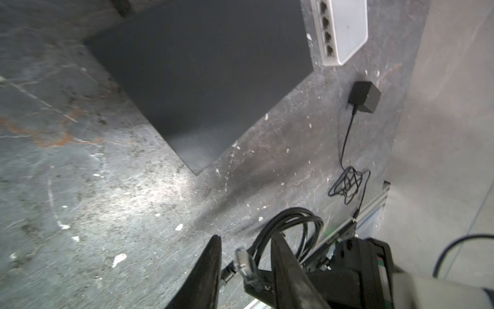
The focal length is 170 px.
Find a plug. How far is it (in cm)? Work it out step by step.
Position in the image: (364, 97)
Edge pixels: (350, 93), (377, 103)
Span in the image = √((377 − 350)² + (103 − 93)²) = 29 px
Real span ≈ 5.0 cm
Distance = focal length × real span ÷ span in the image = 170 × 5.0 ÷ 29 = 29.3 cm
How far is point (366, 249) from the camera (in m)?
0.132
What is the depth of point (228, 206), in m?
0.204
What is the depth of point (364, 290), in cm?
11.7
